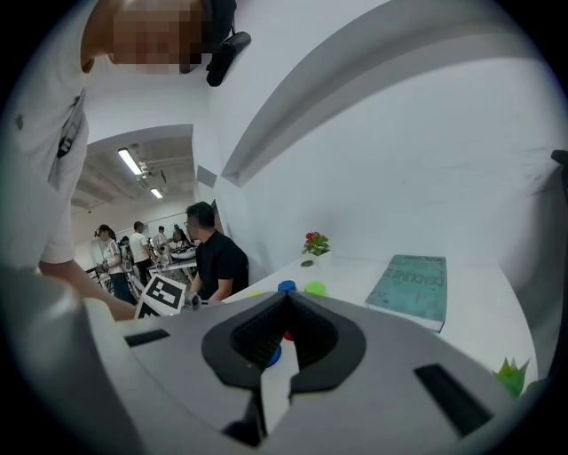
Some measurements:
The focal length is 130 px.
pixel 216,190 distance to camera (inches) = 48.5
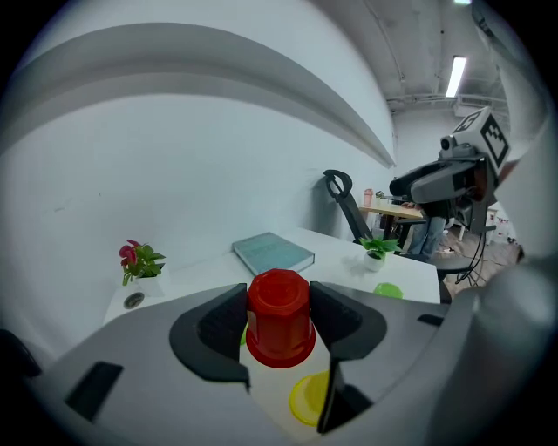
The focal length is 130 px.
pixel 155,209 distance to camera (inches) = 11.7
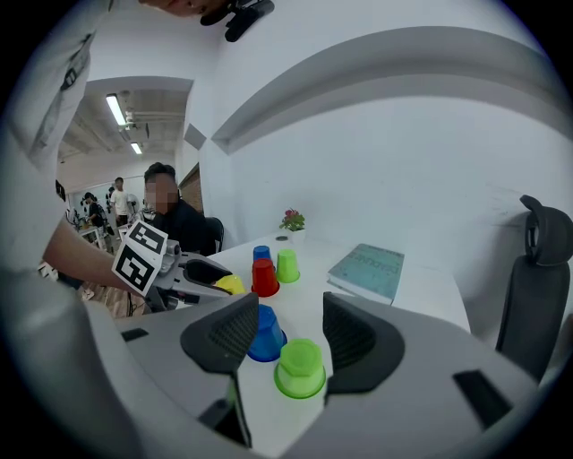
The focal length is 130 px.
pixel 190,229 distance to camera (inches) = 29.9
